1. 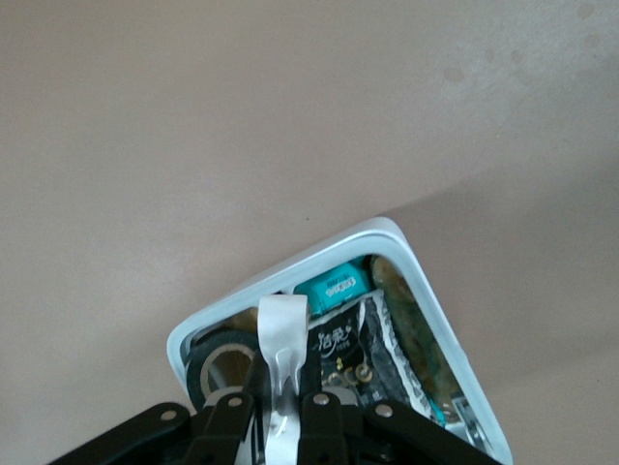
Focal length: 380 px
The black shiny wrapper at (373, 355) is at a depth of 18 cm.
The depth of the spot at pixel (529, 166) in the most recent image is 27 cm.
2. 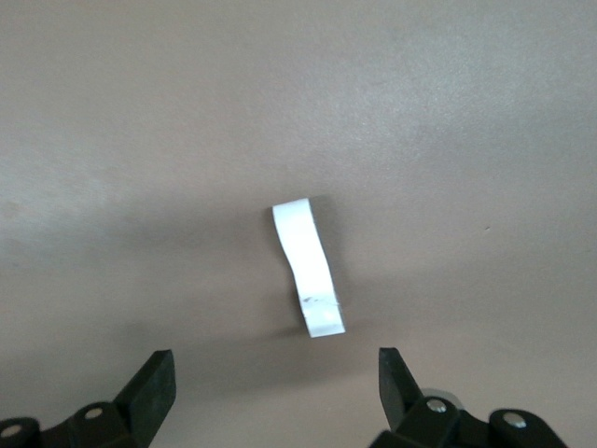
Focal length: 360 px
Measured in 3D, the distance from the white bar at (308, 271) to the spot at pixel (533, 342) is 13 cm.
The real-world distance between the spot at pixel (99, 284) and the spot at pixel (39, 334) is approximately 5 cm.
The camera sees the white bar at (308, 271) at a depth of 18 cm.
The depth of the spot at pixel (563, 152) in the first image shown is 26 cm.
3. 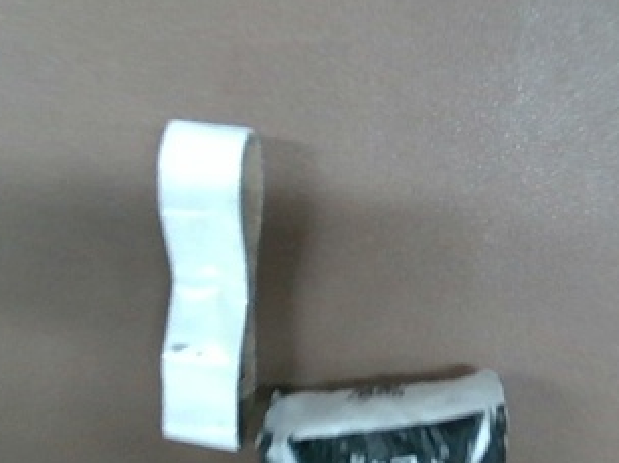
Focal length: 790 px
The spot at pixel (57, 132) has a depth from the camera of 20 cm.
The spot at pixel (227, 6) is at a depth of 19 cm.
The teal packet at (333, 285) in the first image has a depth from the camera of 22 cm.
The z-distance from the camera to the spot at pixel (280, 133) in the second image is 18 cm.
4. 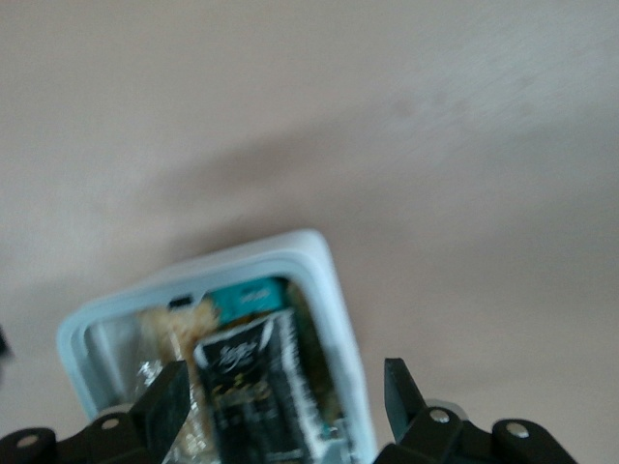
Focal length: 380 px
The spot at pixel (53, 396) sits 34 cm from the camera.
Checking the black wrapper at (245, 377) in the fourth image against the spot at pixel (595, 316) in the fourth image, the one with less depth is the black wrapper at (245, 377) in the fourth image.
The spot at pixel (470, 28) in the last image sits 27 cm from the camera.
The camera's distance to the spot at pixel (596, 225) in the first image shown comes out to 26 cm.
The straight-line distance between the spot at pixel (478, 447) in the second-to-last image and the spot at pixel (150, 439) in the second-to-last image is 8 cm.
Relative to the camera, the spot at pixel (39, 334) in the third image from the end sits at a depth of 20 cm.
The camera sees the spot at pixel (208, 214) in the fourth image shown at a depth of 30 cm.
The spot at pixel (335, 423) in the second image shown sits 21 cm from the camera.
